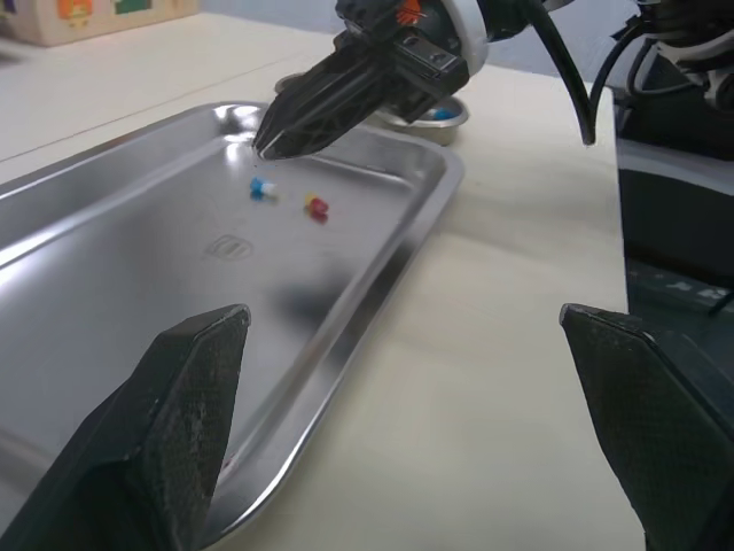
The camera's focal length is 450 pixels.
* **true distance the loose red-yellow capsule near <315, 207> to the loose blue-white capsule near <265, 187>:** 4.0 centimeters.
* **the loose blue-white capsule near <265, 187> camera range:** 29.3 centimeters.
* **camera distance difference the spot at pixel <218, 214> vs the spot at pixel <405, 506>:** 12.3 centimeters.
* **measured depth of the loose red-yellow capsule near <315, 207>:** 27.8 centimeters.
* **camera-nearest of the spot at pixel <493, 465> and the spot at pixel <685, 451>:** The spot at pixel <685, 451>.
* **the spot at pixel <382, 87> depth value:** 20.5 centimeters.
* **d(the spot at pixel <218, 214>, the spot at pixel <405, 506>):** 19.6 centimeters.
